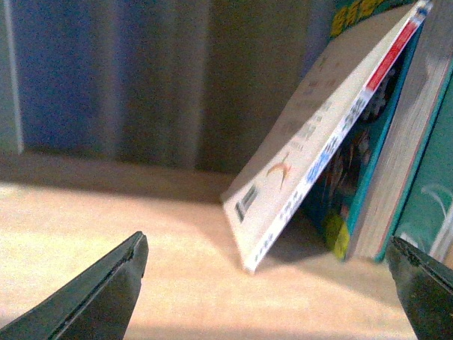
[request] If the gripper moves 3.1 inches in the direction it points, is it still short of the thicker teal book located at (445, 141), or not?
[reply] Yes
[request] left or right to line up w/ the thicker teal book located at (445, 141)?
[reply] right
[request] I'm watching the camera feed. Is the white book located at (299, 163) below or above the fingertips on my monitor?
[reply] Above
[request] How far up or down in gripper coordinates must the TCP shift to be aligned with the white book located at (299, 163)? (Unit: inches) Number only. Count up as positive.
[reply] -1.2
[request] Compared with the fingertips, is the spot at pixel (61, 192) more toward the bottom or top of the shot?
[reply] Top
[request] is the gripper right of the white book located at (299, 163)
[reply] No
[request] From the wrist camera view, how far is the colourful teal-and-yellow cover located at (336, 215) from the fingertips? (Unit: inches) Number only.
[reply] 7.5
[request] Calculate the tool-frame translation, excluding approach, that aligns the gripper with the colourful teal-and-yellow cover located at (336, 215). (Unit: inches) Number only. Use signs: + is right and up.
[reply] [3.2, -3.7]
